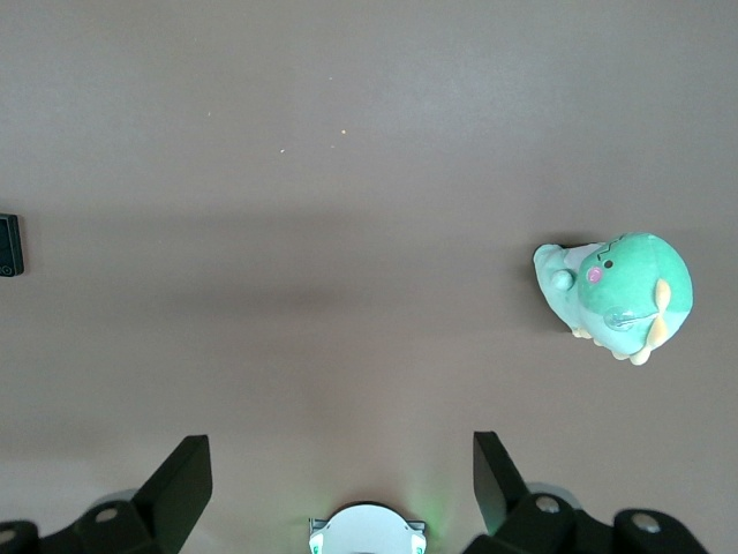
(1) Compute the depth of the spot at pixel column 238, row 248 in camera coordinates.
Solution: about 59.8 centimeters
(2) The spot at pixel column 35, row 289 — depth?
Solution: about 62.2 centimeters
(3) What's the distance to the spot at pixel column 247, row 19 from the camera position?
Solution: about 51.7 centimeters
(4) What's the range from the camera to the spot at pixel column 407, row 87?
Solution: about 53.5 centimeters
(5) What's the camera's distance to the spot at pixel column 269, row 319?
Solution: about 62.6 centimeters
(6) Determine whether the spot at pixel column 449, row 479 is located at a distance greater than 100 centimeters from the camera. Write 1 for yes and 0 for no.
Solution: 0
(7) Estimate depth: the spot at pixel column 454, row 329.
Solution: about 62.4 centimeters
